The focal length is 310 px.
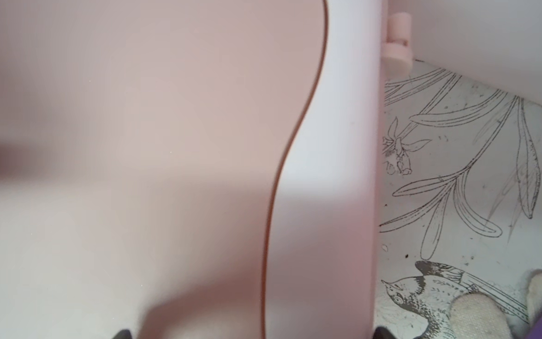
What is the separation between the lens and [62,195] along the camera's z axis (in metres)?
0.10

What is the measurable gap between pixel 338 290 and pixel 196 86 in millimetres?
71

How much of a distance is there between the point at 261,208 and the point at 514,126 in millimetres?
216

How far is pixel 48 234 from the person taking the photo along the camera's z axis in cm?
10.4

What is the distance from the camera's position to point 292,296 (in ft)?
0.30

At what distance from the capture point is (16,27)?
0.368 feet

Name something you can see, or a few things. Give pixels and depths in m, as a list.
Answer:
- white cloth (476,332): 0.210 m
- pink handle (397,48): 0.096 m

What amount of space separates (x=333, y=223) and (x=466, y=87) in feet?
0.65

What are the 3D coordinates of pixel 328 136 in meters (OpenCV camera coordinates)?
(0.016, -0.009, 0.090)

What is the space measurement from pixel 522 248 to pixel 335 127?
20.3 centimetres

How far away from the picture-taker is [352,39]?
91mm

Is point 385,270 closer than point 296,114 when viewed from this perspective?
No

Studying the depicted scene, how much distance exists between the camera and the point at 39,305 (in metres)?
0.10

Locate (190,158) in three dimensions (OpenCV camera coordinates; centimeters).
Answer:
(-2.6, -0.3, 9.6)

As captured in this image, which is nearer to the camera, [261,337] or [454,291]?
[261,337]

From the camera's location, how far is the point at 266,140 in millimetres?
92

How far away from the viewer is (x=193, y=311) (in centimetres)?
9.4
